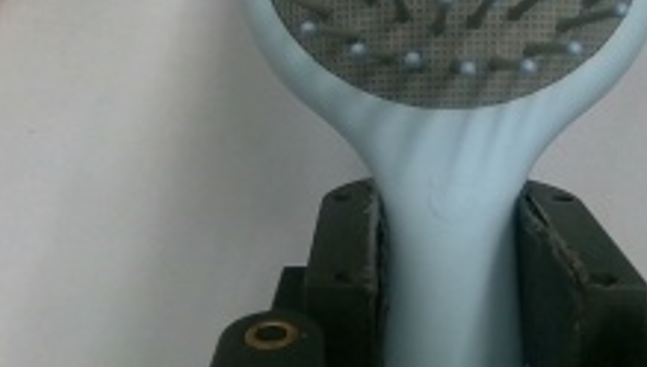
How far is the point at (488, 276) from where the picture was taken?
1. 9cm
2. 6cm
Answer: 1
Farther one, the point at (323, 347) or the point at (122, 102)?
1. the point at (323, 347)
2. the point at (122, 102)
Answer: 2
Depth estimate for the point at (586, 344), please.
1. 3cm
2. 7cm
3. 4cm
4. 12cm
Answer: 2
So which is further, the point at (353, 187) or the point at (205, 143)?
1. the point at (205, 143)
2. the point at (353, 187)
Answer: 1
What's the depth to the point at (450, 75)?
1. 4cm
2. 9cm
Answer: 2
